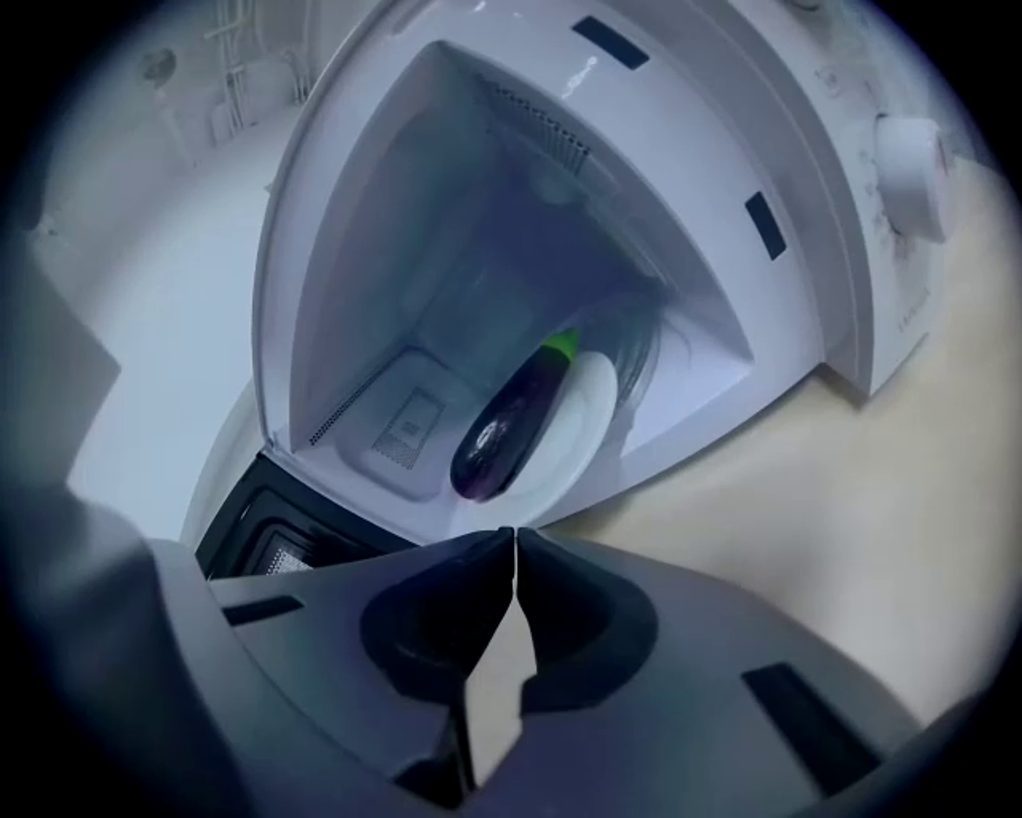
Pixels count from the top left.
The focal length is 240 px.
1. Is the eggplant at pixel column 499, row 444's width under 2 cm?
nope
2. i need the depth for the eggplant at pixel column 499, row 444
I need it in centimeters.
Around 15.8 cm.
